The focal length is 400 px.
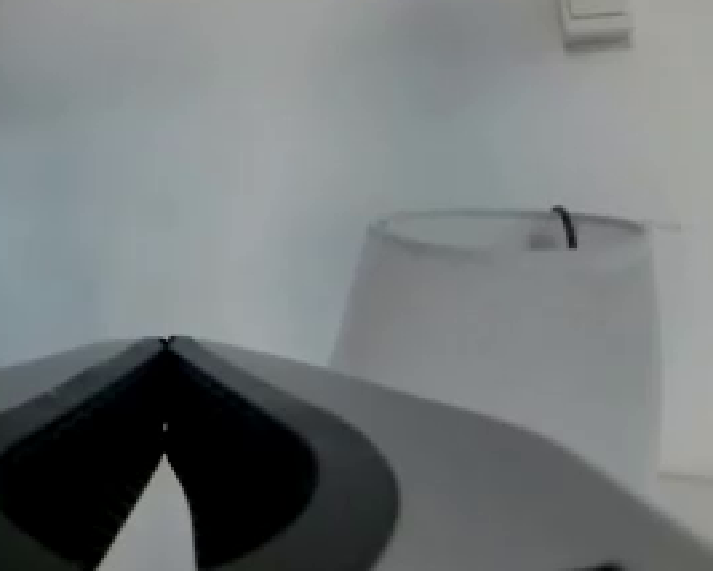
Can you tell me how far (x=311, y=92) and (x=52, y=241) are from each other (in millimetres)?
876

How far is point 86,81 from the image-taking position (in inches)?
30.57

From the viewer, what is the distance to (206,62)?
65.0 cm

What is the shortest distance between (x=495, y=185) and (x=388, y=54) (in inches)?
9.24

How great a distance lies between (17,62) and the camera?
887 mm

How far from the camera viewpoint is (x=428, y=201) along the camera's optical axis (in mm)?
590

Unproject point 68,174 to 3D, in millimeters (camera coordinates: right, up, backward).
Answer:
(-744, 258, -862)

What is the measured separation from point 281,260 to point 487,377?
1.809 feet

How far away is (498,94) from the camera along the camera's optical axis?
0.527 meters

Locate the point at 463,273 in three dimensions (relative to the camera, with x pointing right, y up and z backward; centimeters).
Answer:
(4.1, 0.4, -16.9)

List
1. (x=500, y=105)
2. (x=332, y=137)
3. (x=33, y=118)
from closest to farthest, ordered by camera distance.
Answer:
(x=500, y=105) → (x=332, y=137) → (x=33, y=118)

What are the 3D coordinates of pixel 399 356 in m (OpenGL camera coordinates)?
(0.018, -0.030, -0.189)

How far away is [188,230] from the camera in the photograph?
74.5 cm

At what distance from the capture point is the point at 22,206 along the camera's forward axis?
3.224ft

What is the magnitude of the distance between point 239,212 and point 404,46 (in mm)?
386

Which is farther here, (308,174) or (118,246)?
(118,246)

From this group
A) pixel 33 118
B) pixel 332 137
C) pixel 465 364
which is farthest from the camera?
pixel 33 118

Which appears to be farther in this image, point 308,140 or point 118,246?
point 118,246

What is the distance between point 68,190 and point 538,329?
1101 mm

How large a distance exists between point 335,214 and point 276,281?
15.6 cm

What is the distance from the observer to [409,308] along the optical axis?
18.5 centimetres

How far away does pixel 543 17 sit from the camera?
48.3cm

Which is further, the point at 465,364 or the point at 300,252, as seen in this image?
the point at 300,252
